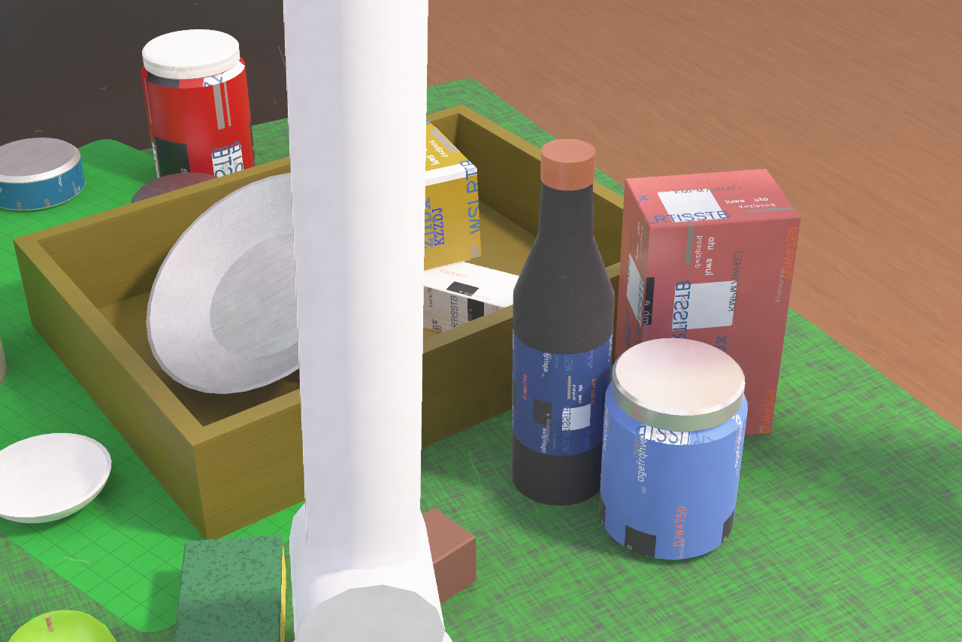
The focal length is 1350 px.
Which of the can @ column 39, row 174 and the plate @ column 230, row 294 is at the front, depth-wise?
the plate
Which of point column 633, row 185 and the jar @ column 198, row 104 is at the front, depth-wise?
point column 633, row 185
Which of point column 224, row 260 and the box @ column 711, row 271 is at the front, depth-wise?
the box @ column 711, row 271
Which of point column 188, row 469 and point column 899, row 159 is at the front, depth-wise?
point column 188, row 469
Which of point column 150, row 372 and point column 208, row 303 is at the front, depth-wise?
point column 150, row 372
